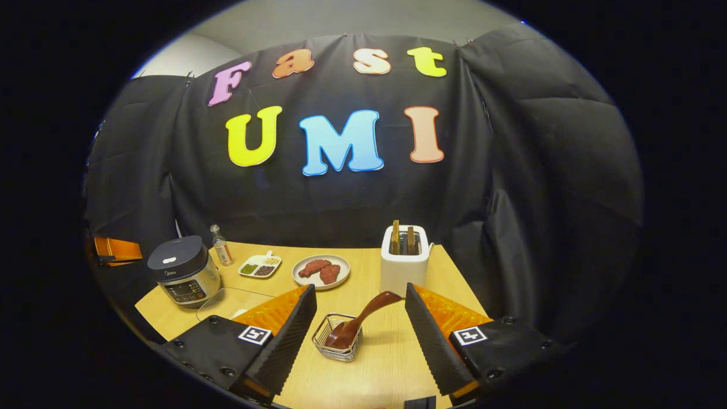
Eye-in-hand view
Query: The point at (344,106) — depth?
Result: Somewhere near 75.4 centimetres.
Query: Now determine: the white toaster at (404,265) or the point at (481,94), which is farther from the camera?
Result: It would be the point at (481,94).
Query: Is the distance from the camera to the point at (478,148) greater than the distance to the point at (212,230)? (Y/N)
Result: Y
